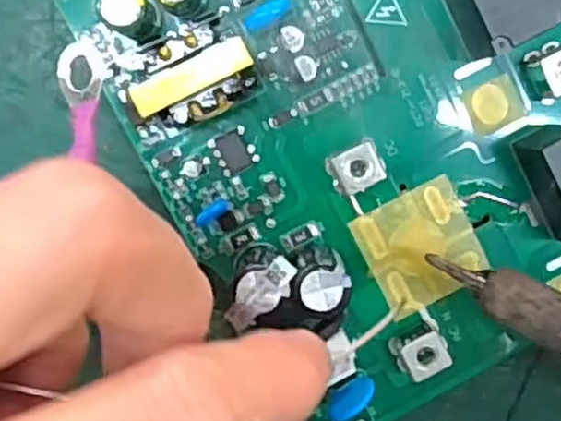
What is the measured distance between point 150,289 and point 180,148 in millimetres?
78

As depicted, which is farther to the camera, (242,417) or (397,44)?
(397,44)

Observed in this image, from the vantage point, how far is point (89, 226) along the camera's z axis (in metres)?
0.090

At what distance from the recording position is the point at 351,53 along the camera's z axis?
6.82 inches

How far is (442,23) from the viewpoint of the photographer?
17.3 centimetres

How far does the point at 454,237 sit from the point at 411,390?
40 mm

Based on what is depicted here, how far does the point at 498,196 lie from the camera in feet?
0.585

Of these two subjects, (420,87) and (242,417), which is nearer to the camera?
(242,417)

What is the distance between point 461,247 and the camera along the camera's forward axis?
0.179 metres

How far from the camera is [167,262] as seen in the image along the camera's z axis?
10.2cm

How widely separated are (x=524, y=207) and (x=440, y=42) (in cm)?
4.6

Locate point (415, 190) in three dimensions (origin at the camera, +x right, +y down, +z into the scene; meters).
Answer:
(0.033, -0.005, 0.178)

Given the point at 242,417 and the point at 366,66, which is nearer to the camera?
the point at 242,417

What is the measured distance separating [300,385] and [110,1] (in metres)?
0.089

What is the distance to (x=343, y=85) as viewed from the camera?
0.571 ft

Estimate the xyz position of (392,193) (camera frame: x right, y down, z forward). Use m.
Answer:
(0.028, -0.004, 0.178)

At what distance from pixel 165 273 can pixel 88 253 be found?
0.049ft

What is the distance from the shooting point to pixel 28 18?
0.175m

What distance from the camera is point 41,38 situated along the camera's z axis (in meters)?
0.176

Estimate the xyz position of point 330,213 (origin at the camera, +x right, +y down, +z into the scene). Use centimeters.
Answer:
(1.3, 0.1, 17.8)

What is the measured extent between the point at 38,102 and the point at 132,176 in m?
0.027
